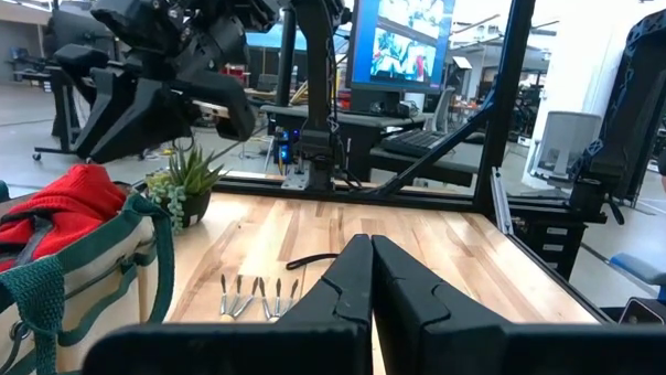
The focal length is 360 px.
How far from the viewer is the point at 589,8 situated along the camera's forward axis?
3.04m

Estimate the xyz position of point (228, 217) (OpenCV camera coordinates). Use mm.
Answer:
(-185, 54, 637)

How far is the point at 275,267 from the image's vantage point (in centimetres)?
50.0

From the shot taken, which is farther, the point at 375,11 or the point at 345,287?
the point at 375,11

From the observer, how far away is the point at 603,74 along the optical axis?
300.6 centimetres

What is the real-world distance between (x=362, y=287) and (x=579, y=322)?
1.597 ft

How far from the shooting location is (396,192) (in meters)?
0.81

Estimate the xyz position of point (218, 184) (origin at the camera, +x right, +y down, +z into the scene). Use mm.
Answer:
(-240, -6, 755)

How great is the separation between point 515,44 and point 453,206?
1.115ft

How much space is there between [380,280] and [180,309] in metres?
0.38

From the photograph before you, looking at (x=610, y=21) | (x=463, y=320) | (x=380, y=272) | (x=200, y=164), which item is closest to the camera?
(x=463, y=320)

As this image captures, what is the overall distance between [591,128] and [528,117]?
4.050 ft

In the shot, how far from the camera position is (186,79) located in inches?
11.81

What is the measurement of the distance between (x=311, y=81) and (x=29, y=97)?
17.625 ft

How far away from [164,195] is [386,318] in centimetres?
52.0

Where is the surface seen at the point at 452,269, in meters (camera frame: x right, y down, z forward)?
(0.178, 0.122, 0.528)

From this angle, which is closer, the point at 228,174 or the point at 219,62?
the point at 219,62

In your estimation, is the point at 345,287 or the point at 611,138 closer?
the point at 345,287

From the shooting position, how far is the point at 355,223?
0.66m

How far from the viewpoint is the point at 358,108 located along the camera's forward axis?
1098 millimetres

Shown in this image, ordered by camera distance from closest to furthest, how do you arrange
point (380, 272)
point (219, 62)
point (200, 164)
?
point (380, 272) < point (219, 62) < point (200, 164)

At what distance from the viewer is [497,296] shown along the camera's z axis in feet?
1.54

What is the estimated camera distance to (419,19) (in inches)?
45.16
